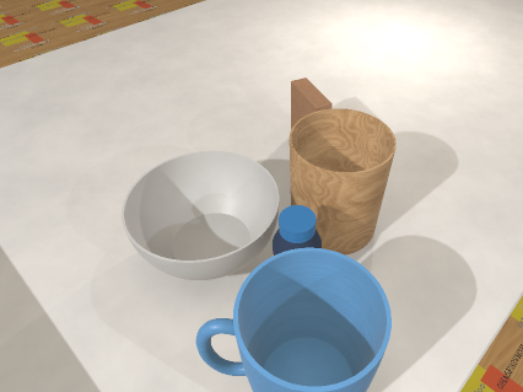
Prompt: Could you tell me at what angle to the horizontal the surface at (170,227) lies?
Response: around 44°

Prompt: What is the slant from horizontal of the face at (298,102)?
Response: around 90°

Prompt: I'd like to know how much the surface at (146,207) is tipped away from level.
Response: around 71°

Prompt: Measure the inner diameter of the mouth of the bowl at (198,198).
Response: around 14 centimeters

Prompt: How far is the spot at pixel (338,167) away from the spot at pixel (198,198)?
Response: around 16 centimeters

